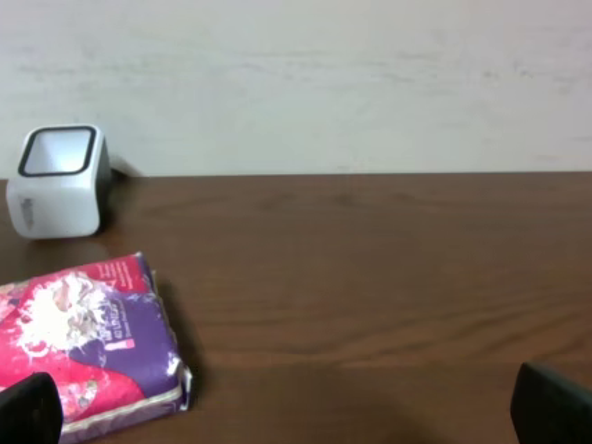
Question: Determine how far the end effector tips are from the small white box @ (58,186). Answer in metres. Reply in plain English.
Answer: Estimated at 0.424 meters.

Question: Operator check: the pink-and-purple packet @ (71,324) left or right of TCP? Reply in plain English.
Answer: Confirmed: left.

Question: How far forward, along the gripper's axis, is the pink-and-purple packet @ (71,324) from the tips of the jaws in metres? Reply in plain English.
Answer: 0.151 meters.

